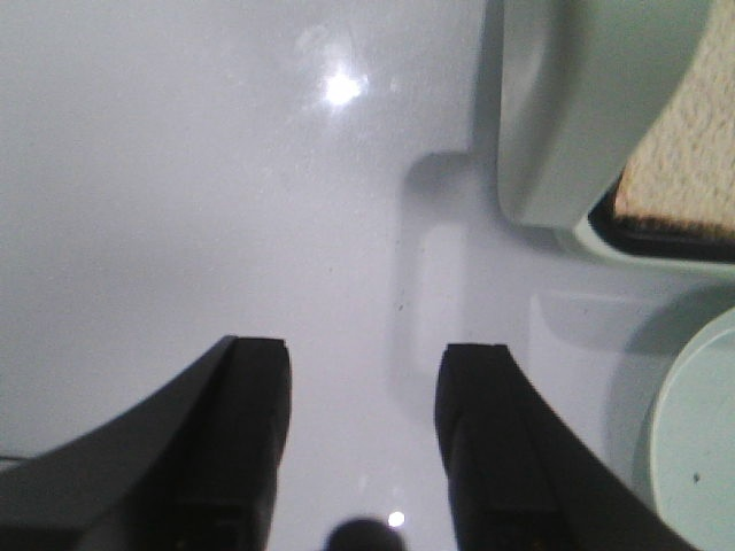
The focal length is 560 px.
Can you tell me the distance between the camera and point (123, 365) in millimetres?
325

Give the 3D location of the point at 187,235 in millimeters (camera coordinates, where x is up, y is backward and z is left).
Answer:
(9, -344, 110)

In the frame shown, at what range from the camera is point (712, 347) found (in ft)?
1.077

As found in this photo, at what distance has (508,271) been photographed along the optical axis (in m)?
0.344

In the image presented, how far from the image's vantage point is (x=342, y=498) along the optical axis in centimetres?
31.2

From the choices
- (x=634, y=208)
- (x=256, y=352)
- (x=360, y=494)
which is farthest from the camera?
(x=360, y=494)

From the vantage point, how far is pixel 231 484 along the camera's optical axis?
7.6 centimetres

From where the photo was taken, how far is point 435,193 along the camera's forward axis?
35.5cm

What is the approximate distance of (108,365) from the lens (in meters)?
0.325

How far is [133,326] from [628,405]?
28.9cm

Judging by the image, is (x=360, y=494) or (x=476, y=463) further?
(x=360, y=494)

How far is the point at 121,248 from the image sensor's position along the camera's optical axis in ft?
1.119

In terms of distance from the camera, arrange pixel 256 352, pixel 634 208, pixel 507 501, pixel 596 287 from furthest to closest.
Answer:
pixel 596 287
pixel 634 208
pixel 256 352
pixel 507 501

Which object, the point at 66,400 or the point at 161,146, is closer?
the point at 66,400

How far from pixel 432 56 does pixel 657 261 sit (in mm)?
191

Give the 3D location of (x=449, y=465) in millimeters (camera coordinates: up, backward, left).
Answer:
(-39, -103, -15)

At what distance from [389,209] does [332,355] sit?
96 millimetres

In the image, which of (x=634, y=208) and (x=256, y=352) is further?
(x=634, y=208)

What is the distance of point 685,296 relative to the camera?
0.340 m

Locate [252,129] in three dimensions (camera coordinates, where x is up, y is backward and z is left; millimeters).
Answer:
(77, -362, 75)

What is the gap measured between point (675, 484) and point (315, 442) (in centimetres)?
20.0

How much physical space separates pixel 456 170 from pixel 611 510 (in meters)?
0.301

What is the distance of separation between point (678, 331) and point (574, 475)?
30.2 centimetres
